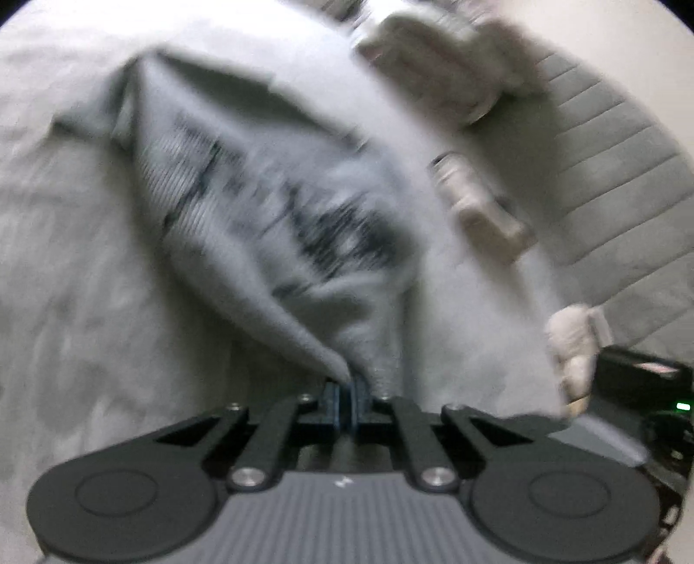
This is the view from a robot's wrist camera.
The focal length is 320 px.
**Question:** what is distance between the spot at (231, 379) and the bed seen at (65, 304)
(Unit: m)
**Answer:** Around 0.098 metres.

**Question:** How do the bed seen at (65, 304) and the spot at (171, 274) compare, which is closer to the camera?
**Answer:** The bed seen at (65, 304) is in front.

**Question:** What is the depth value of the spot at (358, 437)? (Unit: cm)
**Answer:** I'd say 9.9 centimetres.

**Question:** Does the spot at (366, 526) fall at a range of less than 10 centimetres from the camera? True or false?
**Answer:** True.

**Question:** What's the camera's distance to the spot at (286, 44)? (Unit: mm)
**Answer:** It's about 481 millimetres away.

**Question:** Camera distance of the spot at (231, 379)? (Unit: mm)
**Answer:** I'd say 159 millimetres.

